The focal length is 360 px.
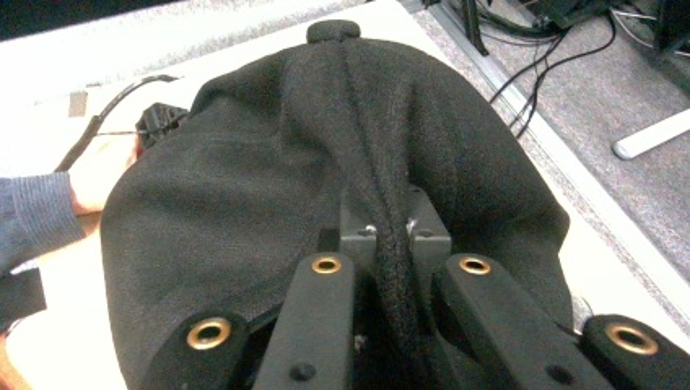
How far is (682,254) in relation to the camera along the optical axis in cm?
107.8

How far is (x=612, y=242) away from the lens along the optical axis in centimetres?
108.2

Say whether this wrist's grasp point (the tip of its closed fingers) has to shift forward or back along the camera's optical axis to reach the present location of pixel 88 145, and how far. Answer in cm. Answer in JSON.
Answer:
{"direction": "forward", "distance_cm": 25.3}

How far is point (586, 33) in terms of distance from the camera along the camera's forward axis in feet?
4.817

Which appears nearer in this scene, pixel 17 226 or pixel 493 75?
pixel 17 226

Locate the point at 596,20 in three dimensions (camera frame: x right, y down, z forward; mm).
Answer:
(1083, -750, 1507)

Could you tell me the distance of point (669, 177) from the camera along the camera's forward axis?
119.1cm

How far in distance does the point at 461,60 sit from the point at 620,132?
2.048ft

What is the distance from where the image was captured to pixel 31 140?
456 millimetres

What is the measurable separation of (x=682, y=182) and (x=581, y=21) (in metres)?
0.769

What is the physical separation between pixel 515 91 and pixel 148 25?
4.014 ft

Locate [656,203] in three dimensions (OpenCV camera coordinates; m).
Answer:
(1.020, 0.031, 1.146)

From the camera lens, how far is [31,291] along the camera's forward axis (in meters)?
0.378

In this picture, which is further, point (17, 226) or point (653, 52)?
point (653, 52)

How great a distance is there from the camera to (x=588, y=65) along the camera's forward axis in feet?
4.569

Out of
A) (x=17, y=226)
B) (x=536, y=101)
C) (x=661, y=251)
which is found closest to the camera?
(x=17, y=226)

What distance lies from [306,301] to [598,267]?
0.480 metres

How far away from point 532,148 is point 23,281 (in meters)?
1.321

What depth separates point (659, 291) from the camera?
1026 mm

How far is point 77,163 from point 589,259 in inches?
23.44

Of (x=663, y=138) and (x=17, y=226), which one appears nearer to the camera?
(x=17, y=226)

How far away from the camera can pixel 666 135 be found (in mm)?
1224

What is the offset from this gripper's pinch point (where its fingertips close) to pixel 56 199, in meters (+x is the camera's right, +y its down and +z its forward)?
(-0.300, -0.002, 0.242)

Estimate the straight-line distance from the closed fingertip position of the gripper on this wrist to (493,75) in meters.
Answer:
1.419

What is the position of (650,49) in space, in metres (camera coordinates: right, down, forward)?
(1.264, -0.600, 1.453)

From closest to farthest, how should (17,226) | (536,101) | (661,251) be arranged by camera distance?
(17,226), (661,251), (536,101)

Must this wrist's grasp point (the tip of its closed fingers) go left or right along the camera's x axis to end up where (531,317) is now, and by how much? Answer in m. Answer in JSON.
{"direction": "right", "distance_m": 0.022}
